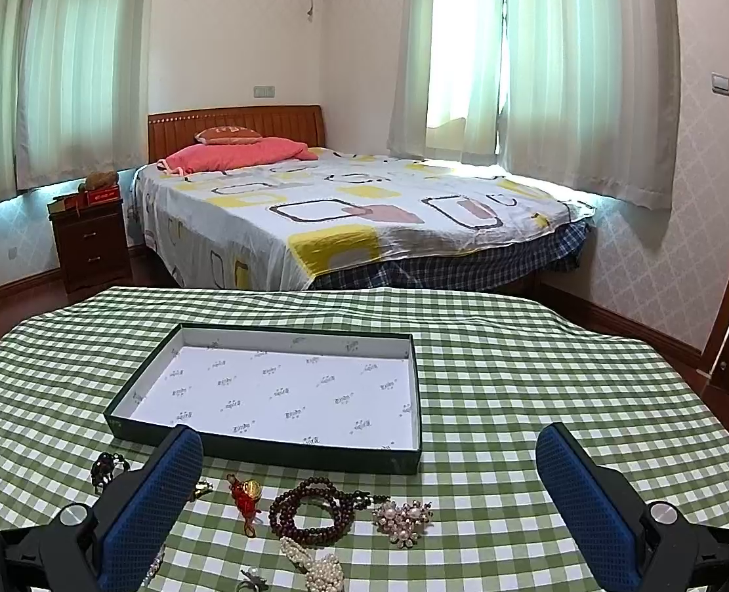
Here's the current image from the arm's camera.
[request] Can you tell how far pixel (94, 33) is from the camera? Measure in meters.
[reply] 1.70 metres.
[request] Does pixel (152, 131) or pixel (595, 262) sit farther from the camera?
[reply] Pixel (152, 131).
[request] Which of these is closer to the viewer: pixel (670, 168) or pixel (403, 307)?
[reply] Pixel (403, 307).
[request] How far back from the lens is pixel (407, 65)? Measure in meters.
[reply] 2.09 metres.
